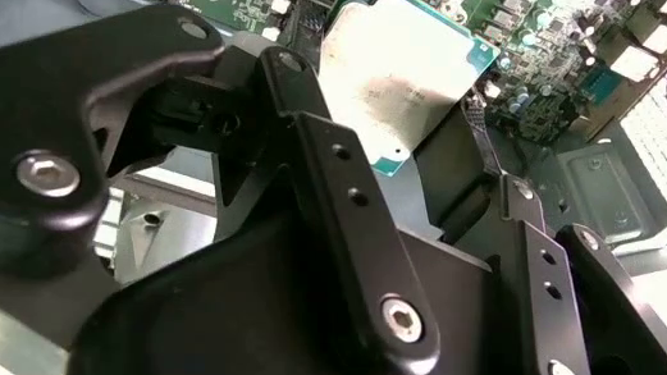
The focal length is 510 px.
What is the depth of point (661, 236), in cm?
25.3
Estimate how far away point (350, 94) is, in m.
0.150
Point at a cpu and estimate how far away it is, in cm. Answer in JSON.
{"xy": [402, 68], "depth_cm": 14.6}
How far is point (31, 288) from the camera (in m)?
0.066
